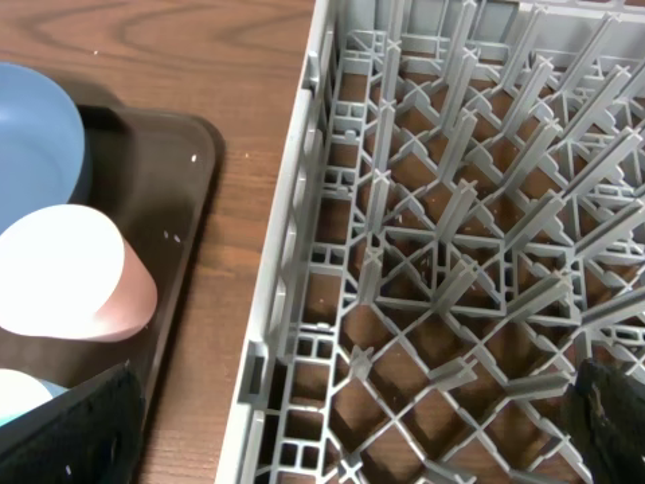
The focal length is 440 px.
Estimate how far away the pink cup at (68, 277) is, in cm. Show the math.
Real size ~ 7.6 cm
Endpoints: (65, 337), (73, 204)
Size in the image = sqrt((73 - 65)**2 + (337 - 204)**2) = 133 px
Depth = focal length * real size / size in the image = 440 * 7.6 / 133 = 25.1 cm
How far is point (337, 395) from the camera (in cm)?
29.4
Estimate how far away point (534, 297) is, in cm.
28.5
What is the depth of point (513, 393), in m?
0.283
